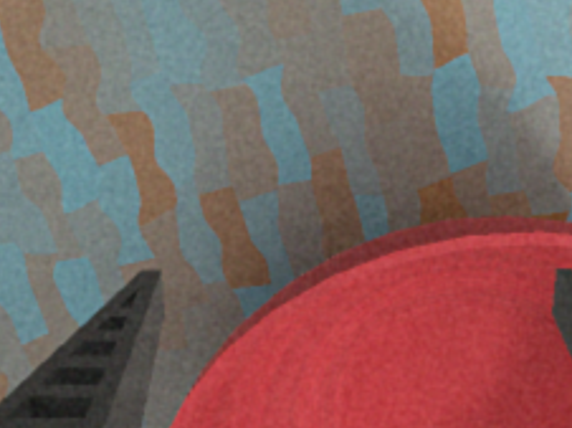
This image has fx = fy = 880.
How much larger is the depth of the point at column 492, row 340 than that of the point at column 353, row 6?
Around 4 centimeters.
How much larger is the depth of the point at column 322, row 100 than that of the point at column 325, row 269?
Around 4 centimeters.
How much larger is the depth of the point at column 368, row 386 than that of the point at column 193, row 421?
Around 5 centimeters.
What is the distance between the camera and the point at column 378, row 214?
Around 27 centimeters.
